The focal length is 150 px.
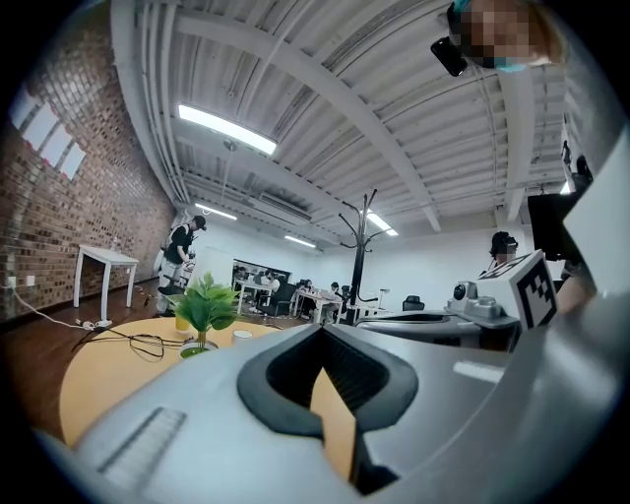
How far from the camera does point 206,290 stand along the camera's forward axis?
29.2 cm

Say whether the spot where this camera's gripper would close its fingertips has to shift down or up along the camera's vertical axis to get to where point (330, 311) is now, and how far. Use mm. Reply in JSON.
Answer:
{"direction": "down", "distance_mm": 1531}

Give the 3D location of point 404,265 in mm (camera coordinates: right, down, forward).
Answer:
(2119, 359, 3441)

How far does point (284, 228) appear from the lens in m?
5.022

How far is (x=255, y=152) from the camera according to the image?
2105mm

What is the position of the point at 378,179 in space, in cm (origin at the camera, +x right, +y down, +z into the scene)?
(100.9, -121.8, 231.3)

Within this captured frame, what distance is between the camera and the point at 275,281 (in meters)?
3.753

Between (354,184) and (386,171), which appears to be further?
(354,184)

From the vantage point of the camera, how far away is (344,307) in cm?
403.5

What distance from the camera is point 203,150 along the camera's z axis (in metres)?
1.667

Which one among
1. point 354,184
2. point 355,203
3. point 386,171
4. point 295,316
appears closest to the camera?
point 386,171

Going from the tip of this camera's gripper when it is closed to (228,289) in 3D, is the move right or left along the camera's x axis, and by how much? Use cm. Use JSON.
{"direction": "left", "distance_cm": 22.1}

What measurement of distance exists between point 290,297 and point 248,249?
293.9 cm

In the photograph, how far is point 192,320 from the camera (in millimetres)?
240

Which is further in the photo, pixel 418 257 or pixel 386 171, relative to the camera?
pixel 418 257

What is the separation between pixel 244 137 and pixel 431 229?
395.6 cm

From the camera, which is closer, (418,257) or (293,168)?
(293,168)

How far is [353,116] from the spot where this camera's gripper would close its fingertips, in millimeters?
1772

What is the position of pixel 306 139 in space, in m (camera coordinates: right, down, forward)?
(-0.175, -1.556, 1.795)

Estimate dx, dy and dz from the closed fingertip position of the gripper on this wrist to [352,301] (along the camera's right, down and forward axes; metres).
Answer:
(0.191, 0.247, 0.736)

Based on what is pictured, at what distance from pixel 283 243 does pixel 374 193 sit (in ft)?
15.425

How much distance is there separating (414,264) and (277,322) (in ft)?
11.720

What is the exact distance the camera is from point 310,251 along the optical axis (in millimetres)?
5305

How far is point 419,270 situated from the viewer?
312.3 cm

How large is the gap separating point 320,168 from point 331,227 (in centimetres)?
245.2

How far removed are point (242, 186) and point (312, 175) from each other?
5.825 feet

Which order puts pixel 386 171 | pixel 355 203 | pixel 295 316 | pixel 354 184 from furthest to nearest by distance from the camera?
pixel 295 316, pixel 355 203, pixel 354 184, pixel 386 171
